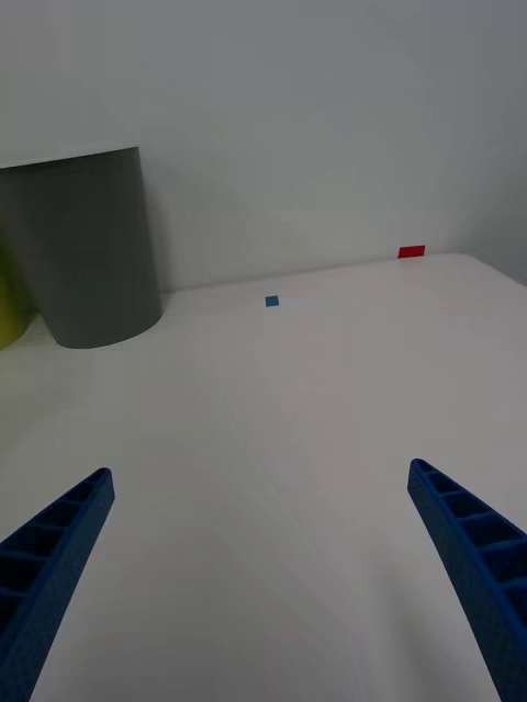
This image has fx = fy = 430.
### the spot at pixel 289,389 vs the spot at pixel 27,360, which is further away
spot at pixel 27,360

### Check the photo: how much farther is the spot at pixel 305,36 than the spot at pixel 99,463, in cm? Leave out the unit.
17.6

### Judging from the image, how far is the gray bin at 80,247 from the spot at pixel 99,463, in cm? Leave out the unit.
27.9

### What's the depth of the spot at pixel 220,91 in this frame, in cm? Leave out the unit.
58.8

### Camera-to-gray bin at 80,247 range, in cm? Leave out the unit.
52.1

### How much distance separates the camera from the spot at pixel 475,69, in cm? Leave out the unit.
56.1

